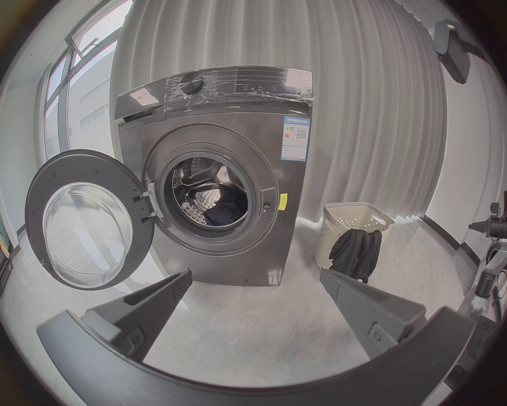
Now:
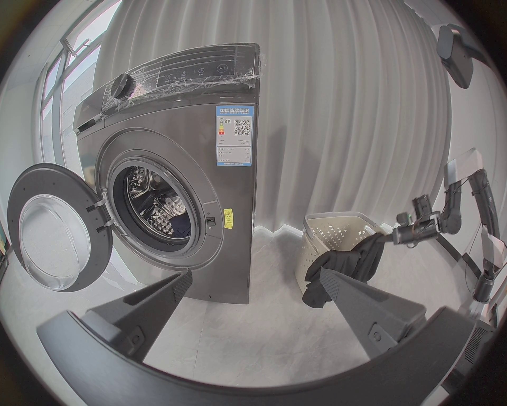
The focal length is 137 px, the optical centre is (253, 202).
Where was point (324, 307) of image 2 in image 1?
hidden
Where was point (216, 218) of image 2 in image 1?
[271, 202]
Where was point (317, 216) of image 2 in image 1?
[332, 205]
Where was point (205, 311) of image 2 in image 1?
[241, 296]
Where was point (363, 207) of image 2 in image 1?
[368, 200]
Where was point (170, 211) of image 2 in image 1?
[199, 206]
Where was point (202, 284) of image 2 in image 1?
[243, 267]
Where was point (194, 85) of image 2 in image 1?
[270, 98]
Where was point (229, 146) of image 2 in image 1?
[291, 146]
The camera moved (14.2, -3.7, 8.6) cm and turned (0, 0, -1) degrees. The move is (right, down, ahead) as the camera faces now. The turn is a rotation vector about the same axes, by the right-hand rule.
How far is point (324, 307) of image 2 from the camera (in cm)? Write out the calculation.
Match in image 1: hidden, so can't triangulate
Depth ≈ 50.3 cm
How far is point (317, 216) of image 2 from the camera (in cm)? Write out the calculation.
Match in image 1: (332, 205)
Lens distortion: too large to triangulate
Depth ≈ 59.3 cm
